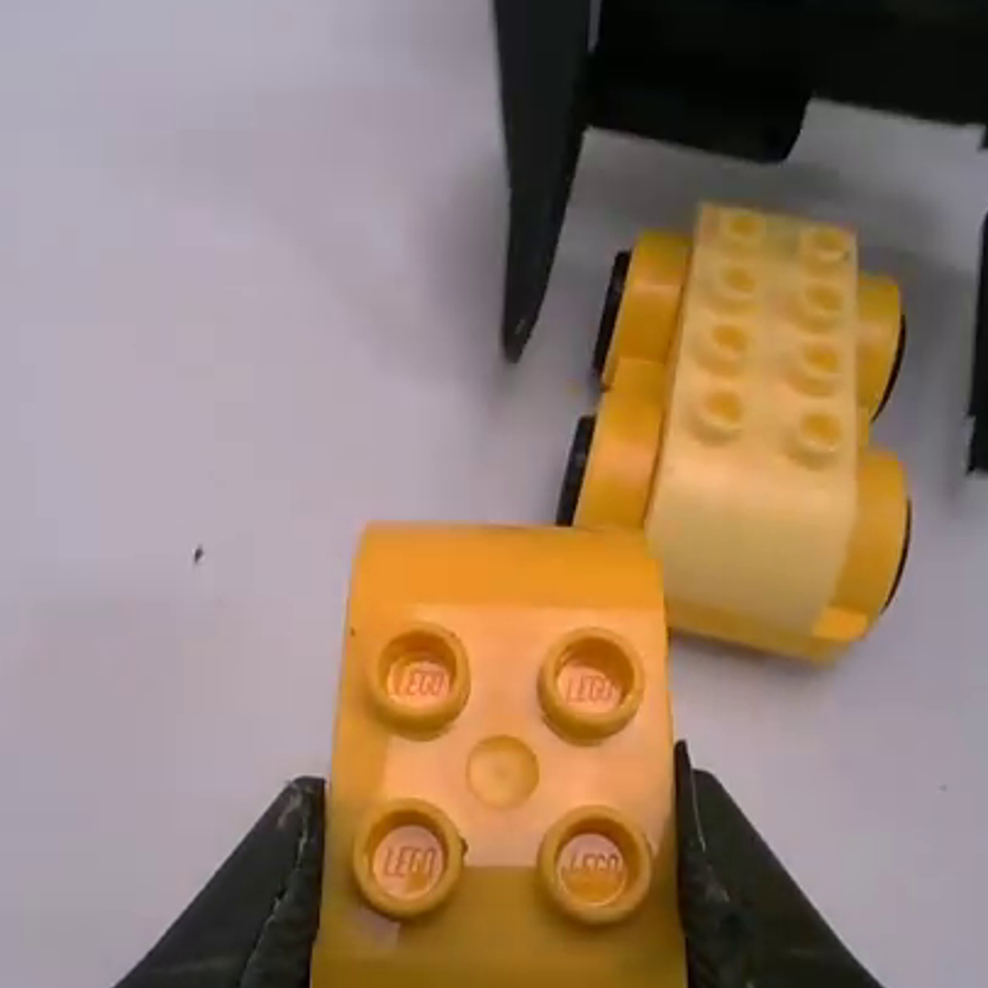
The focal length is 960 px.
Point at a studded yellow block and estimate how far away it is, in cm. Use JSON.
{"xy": [501, 930], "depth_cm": 8.1}
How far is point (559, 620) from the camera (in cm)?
9.5
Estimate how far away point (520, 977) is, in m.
0.080
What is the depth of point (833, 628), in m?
0.160
